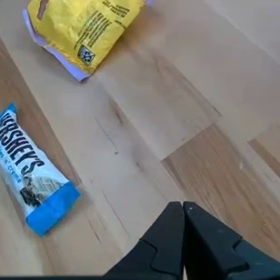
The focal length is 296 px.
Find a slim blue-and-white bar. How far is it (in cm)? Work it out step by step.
Pixel: (26, 168)
Edge pixels: (6, 181), (46, 155)
Size in the image = sqrt((46 - 6)^2 + (181 - 155)^2) = 48 px
Physical size: about 2.7 cm
Depth = focal length * physical size / size in the image = 296 * 2.7 / 48 = 16.7 cm
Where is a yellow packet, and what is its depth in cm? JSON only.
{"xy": [84, 23], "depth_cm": 19.9}
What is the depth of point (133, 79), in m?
0.192
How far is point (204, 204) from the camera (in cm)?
15.3
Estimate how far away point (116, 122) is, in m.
0.183
